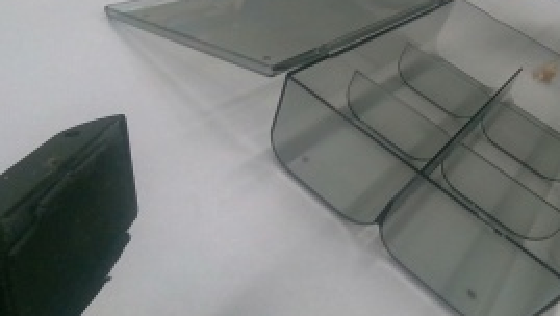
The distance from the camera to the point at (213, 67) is 9.6 in.
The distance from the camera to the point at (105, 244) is 3.2 in.
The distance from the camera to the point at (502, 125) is 10.7 in.
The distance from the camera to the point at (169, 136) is 7.9 in.
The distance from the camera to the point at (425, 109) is 10.4 in.
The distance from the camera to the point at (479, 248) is 6.0 in.
